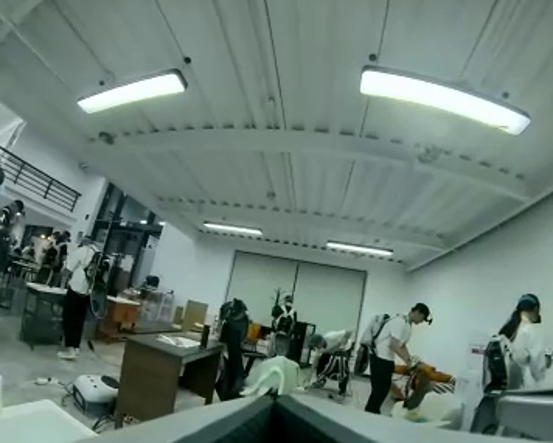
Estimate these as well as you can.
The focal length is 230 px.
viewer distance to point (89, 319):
9.6 feet
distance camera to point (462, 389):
5.9 feet
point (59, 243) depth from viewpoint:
11.6 feet
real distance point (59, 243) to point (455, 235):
22.7 feet
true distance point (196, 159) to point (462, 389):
14.2 feet
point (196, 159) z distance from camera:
10.2 feet
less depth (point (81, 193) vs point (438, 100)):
Point (438, 100)
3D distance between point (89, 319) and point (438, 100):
16.0 feet
